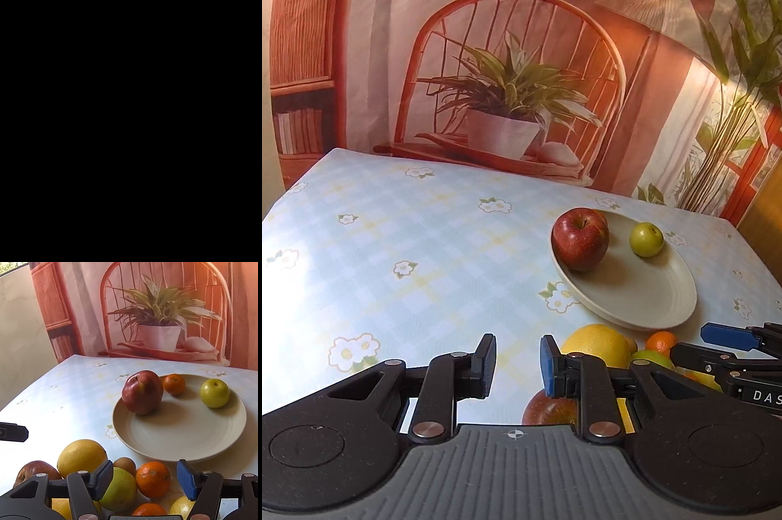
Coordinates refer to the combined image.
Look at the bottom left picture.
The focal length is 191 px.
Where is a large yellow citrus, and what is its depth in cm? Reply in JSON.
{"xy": [80, 457], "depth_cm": 19.5}
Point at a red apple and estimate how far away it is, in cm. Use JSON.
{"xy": [142, 395], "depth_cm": 27.3}
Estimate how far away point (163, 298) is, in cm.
45.7
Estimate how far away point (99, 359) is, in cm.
54.5
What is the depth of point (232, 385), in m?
0.349
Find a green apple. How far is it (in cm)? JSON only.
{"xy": [214, 393], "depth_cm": 27.2}
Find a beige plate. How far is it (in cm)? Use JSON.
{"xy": [178, 444], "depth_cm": 25.0}
